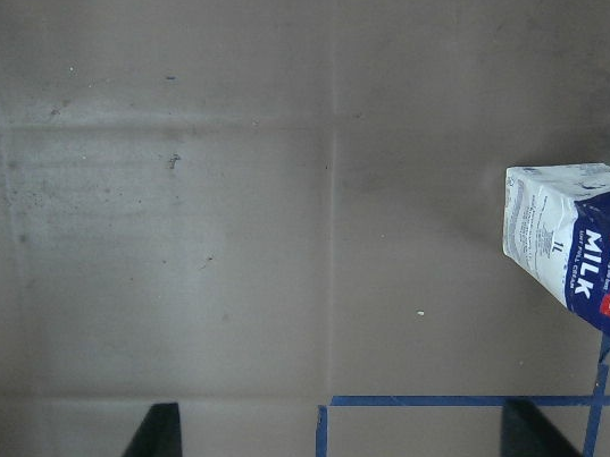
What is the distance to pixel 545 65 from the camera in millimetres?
383

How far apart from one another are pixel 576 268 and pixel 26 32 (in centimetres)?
40.2

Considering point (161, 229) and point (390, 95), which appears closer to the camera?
point (390, 95)

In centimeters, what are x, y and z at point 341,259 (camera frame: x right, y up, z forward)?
(2.9, -2.5, 42.3)

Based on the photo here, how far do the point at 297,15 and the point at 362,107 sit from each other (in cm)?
8.1

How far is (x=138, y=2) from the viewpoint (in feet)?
1.217

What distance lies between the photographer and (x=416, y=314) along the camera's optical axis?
1.430 ft

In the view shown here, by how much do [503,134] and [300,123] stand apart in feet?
0.505

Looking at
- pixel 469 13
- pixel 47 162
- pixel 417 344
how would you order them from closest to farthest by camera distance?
1. pixel 469 13
2. pixel 47 162
3. pixel 417 344

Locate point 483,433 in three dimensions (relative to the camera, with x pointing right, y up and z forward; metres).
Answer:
(0.157, -0.181, 0.466)

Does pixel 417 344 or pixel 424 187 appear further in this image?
pixel 417 344

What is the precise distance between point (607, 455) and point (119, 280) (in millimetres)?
454

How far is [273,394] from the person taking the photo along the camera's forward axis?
1.495 feet

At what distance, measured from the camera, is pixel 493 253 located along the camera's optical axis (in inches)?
16.61

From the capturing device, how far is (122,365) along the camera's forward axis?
17.66 inches

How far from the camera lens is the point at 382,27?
37.6 cm

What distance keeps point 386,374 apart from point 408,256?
0.351 ft

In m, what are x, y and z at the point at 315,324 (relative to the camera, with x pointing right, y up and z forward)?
(0.008, -0.080, 0.438)

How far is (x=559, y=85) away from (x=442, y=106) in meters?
0.087

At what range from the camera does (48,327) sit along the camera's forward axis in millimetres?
439

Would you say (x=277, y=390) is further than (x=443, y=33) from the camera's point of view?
Yes

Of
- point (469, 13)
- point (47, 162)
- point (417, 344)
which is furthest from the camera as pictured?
point (417, 344)

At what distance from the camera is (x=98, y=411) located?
46.0 centimetres
